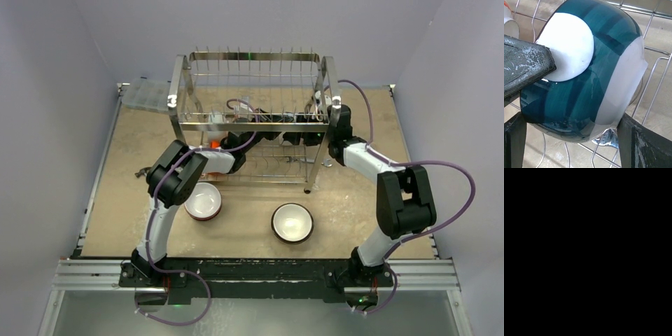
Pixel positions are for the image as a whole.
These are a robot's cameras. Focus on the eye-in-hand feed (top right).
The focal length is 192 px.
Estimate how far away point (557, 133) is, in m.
0.123
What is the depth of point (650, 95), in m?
0.235
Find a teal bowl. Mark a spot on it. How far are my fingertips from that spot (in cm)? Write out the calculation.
Where the fingertips would meet: at (572, 115), depth ~ 15.0 cm
Teal bowl: at (582, 102), depth ~ 10.9 cm
Forward = object depth - fingertip depth = 10.9 - 15.0 = -4.1 cm
Right of the fingertips ~ 0.6 cm
Down from the fingertips ~ -1.2 cm
Straight-line distance = sqrt(forward**2 + right**2 + down**2) = sqrt((-4.1)**2 + 0.6**2 + (-1.2)**2) = 4.3 cm
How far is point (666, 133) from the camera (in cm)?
22.3
